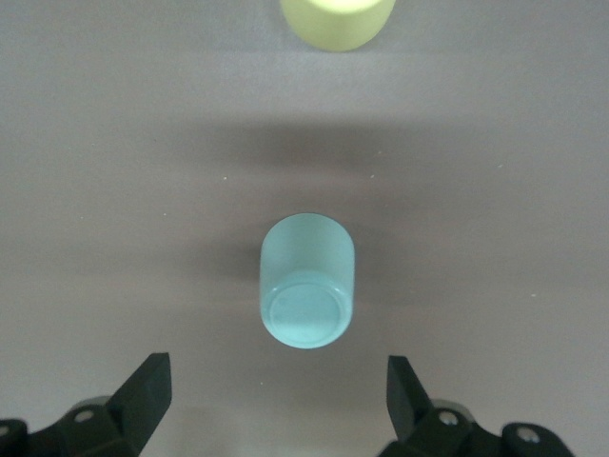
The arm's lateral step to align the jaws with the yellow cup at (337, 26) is 3 cm right.
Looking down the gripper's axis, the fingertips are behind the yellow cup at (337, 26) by 5 cm.
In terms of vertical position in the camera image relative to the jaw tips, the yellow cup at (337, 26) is further up.
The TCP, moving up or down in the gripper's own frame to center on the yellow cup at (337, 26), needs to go 16 cm up.
